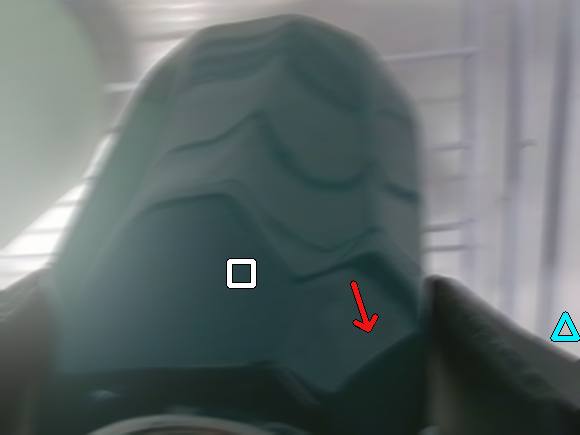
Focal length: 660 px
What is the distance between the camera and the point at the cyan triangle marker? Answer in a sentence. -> The camera is 10.5 in from the point at the cyan triangle marker.
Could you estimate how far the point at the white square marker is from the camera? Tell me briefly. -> Roughly 3.8 in.
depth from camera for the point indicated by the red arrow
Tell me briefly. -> Depth: 4.0 in.
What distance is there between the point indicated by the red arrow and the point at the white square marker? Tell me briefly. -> ~0.8 in
